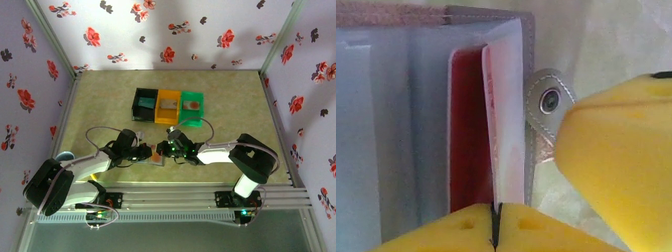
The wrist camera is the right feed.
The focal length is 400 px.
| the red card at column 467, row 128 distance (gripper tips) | 2.4 cm |
